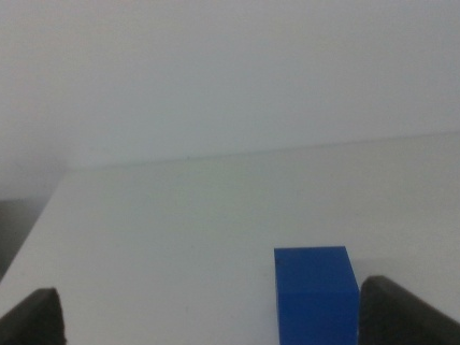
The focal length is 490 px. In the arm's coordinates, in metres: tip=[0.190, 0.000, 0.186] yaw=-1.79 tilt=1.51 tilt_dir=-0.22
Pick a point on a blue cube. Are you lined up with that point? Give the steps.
Blue cube: at (316, 298)
Going straight down, the gripper lands: below the picture
Gap right in the picture ~ 0.057 m
Gap up in the picture ~ 0.152 m
Picture right, in the arm's axes = (cos(yaw), sin(yaw)) = (cos(-1.79), sin(-1.79)) = (-0.217, -0.976)
Picture up, in the arm's axes = (-sin(yaw), cos(yaw)) = (0.976, -0.217)
Move = gap right * picture right + gap up * picture up = 0.057 * (-0.217, -0.976) + 0.152 * (0.976, -0.217) = (0.136, -0.089) m
New position = tip + move = (0.190, 0.000) + (0.136, -0.089) = (0.326, -0.089) m
Length of the move = sqrt(0.136**2 + (-0.089)**2) = 0.163 m
Lined up (within 0.02 m)? 0.163 >= 0.02, so no
